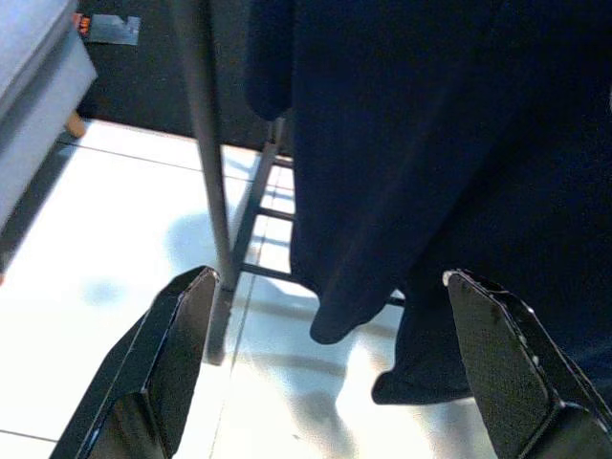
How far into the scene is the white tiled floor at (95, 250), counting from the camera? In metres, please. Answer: about 0.785 metres
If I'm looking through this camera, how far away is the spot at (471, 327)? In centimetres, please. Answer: about 9.7 centimetres
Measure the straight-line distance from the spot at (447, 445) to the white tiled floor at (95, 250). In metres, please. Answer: about 0.759 metres
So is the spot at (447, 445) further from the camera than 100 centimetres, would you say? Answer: no
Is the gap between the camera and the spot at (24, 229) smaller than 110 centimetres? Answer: yes
